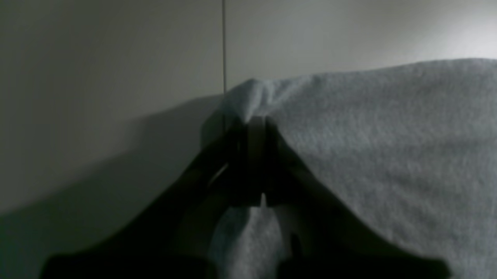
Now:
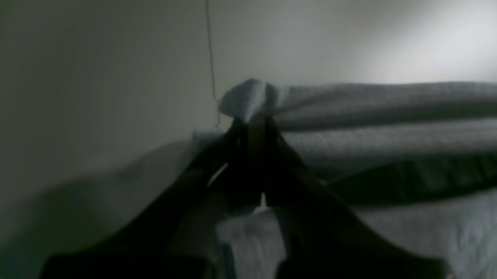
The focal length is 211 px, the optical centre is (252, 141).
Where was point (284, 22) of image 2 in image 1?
[316, 121]
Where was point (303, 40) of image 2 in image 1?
[340, 147]
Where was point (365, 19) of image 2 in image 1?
[428, 111]
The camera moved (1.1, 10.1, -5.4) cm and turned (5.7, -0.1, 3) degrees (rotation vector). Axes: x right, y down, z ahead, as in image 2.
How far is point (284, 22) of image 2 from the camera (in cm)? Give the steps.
Match in image 1: (316, 121)
Lens distortion: small
Without the rotation = (316, 121) rotated by (-5.7, 0.1, -3) degrees = (315, 139)
Parallax in y = 139 - 22 = 117 px
Pixels from centre = 139 - 141 = -2 px
Depth = (focal length * move down - pixels from centre * move ahead) / parallax = (211 * 10.1 - (-2) * (-5.4)) / 117 = (2131.1 - 10.8) / 117 = 2120.3 / 117 = 18.1 cm
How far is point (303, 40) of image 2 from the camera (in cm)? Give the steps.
Match in image 1: (340, 147)
Lens distortion: small
Without the rotation = (340, 147) rotated by (-5.7, 0.1, -3) degrees = (342, 163)
Parallax in y = 163 - 40 = 123 px
Pixels from centre = 163 - 141 = 22 px
Depth = (focal length * move down - pixels from centre * move ahead) / parallax = (211 * 10.1 - 22 * (-5.4)) / 123 = (2131.1 - (-118.8)) / 123 = 2249.9 / 123 = 18.3 cm
